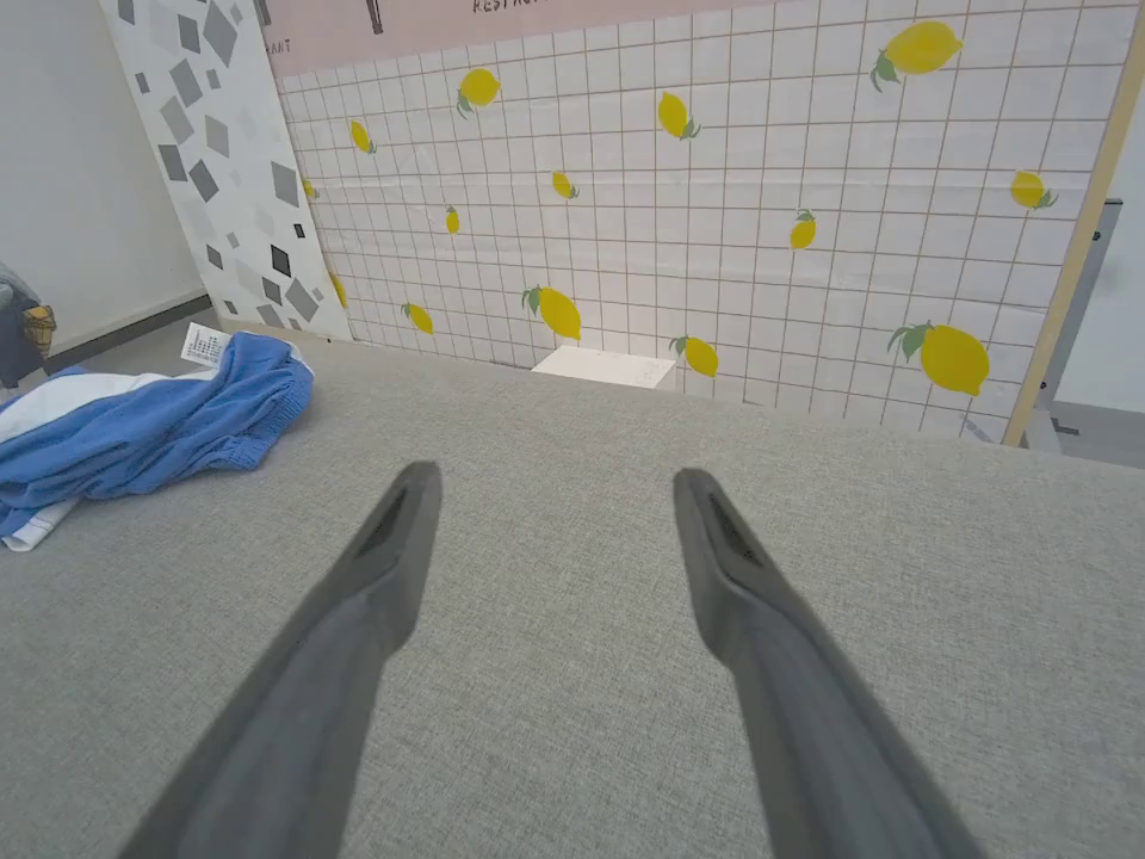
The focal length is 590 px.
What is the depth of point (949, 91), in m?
0.62
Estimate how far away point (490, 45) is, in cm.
84.8
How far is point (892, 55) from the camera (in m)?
0.63
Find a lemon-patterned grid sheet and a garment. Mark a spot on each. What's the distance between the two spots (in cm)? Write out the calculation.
Lemon-patterned grid sheet: pixel (765, 180), depth ≈ 75.4 cm
Garment: pixel (101, 437), depth ≈ 34.9 cm
Difference across the image ≈ 64.2 cm
Depth difference = 75.4 - 34.9 = 40.5 cm
Straight-line distance = √(difference across the image² + depth difference²) = √(64.2² + 40.5²) = 75.9 cm
